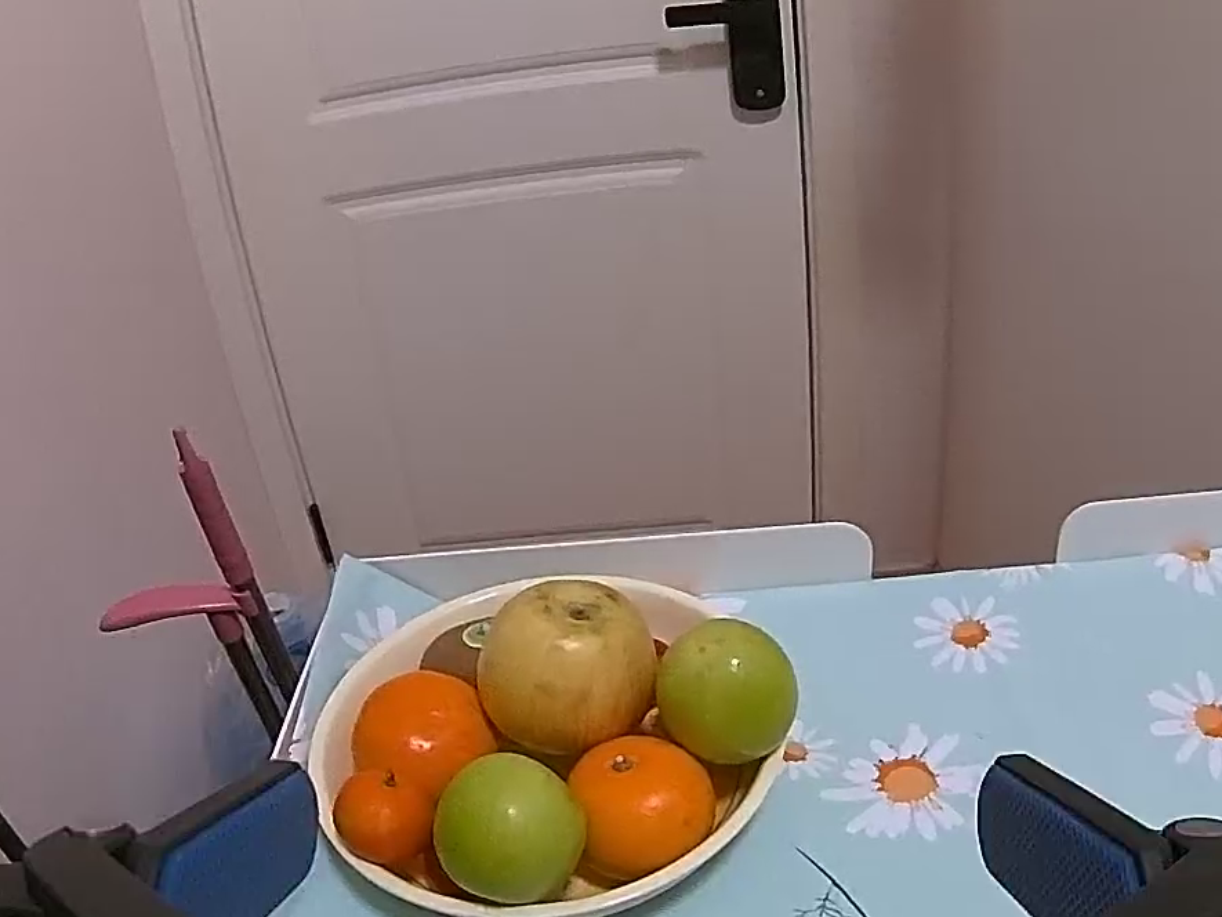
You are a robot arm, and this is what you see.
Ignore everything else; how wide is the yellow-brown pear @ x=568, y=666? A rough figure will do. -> The breadth of the yellow-brown pear @ x=568, y=666 is about 7 cm.
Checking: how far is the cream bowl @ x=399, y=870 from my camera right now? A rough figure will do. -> Relative to the camera, the cream bowl @ x=399, y=870 sits at a depth of 37 cm.
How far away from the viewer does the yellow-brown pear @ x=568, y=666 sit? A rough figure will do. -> The yellow-brown pear @ x=568, y=666 lies at roughly 38 cm from the camera.
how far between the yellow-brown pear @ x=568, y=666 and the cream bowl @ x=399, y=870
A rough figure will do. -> The direct distance between the yellow-brown pear @ x=568, y=666 and the cream bowl @ x=399, y=870 works out to 10 cm.
